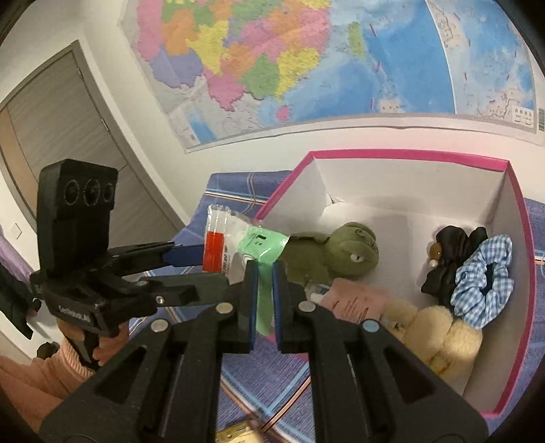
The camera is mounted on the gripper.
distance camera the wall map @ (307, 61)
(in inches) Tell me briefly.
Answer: Looking through the camera, the wall map @ (307, 61) is about 9.2 in away.
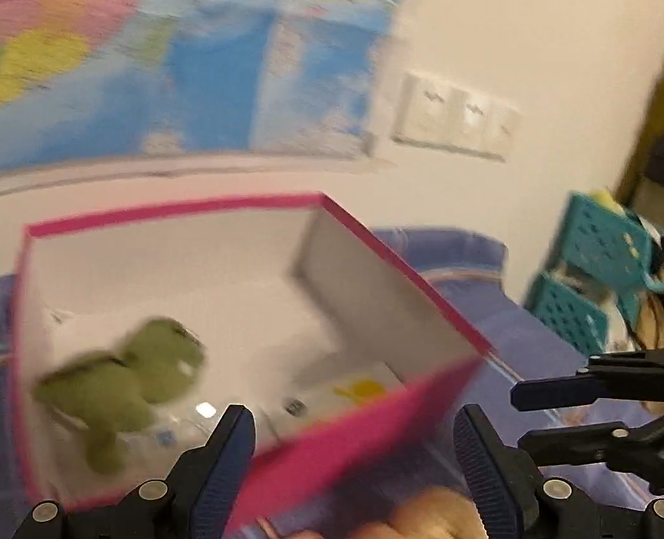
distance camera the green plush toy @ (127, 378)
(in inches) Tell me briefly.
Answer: Looking through the camera, the green plush toy @ (127, 378) is about 8.9 in away.
